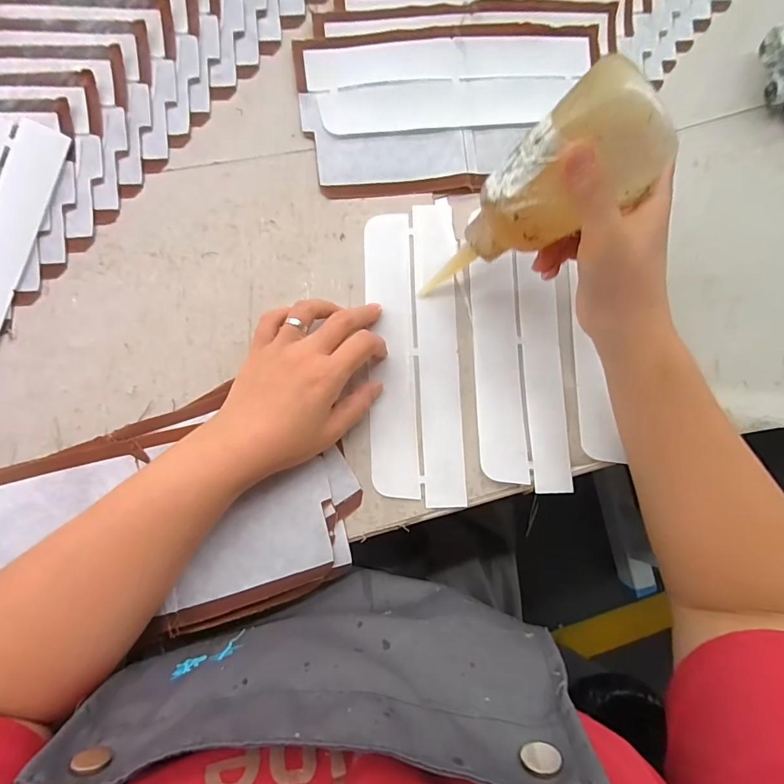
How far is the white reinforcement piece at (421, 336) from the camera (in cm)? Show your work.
Edges: (419, 205), (430, 509)
Actual size ≈ 22.9 cm
Size in pixels = √((430 - 419)² + (509 - 205)²) = 304 px
Focal length ≈ 430 px
Depth = focal length × actual size / size in pixels = 430 × 22.9 / 304 = 32.4 cm
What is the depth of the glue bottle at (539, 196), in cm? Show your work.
Edges: (640, 70), (421, 296)
Actual size ≈ 19.6 cm
Size in pixels = √((640 - 421)² + (296 - 70)²) = 315 px
Depth = focal length × actual size / size in pixels = 430 × 19.6 / 315 = 26.8 cm
